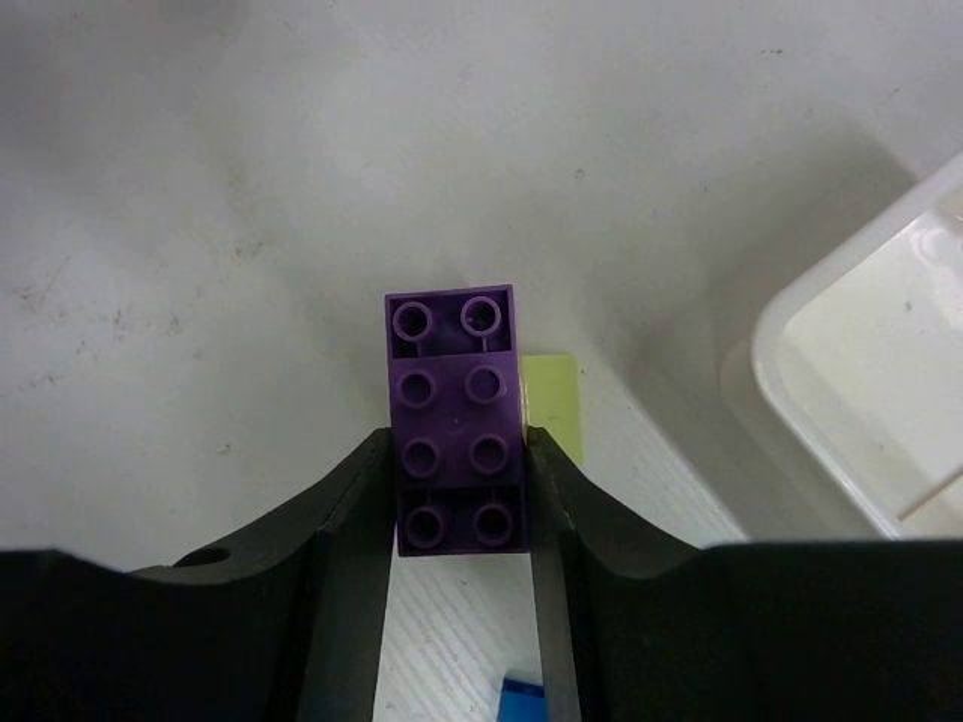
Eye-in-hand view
> The purple lego, length end to end?
6.2 cm
> Tell me how far into the scene the white container tray sits, measured from the camera.
16.4 cm
> check: width of the purple lego < 1 cm?
no
